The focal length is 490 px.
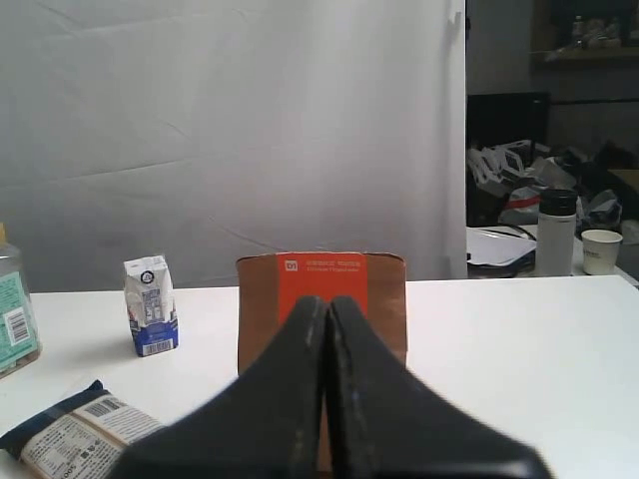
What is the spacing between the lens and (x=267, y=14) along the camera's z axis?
35.15 inches

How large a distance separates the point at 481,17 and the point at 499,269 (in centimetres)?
378.2

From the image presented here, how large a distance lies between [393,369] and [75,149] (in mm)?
995

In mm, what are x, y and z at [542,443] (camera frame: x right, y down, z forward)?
(189, 189, 419)

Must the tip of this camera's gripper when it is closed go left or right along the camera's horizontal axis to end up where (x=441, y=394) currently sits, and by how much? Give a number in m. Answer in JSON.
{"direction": "right", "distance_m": 0.119}

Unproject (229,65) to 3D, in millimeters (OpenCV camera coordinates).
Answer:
(-165, -286, 915)

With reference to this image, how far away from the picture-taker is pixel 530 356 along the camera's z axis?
54.1 centimetres

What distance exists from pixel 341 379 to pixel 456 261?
983 mm

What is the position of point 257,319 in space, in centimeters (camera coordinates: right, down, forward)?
(-4.5, 7.4, 36.3)

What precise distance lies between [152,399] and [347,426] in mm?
482

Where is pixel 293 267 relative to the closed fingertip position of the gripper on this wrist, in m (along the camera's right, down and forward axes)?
(-0.020, 0.002, 0.243)

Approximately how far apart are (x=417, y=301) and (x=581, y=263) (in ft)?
2.570

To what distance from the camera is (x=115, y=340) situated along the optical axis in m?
0.603

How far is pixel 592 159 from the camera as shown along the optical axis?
466.0 centimetres

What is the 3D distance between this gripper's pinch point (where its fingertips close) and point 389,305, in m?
0.242

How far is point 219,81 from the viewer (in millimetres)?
922

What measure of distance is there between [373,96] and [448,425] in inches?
36.01

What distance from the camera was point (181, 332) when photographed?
0.616m

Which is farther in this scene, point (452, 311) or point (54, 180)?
point (54, 180)

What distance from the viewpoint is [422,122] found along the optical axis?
37.37 inches

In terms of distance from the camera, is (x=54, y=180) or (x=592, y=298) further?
(x=54, y=180)

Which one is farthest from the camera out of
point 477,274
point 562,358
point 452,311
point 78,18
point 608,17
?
point 608,17

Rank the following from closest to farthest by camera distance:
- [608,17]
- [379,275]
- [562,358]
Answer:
1. [379,275]
2. [562,358]
3. [608,17]

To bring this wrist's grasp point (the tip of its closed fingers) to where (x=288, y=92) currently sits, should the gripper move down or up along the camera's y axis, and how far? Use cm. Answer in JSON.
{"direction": "up", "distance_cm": 27.5}

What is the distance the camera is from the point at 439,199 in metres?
0.987

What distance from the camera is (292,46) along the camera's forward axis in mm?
909

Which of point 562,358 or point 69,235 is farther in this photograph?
point 69,235
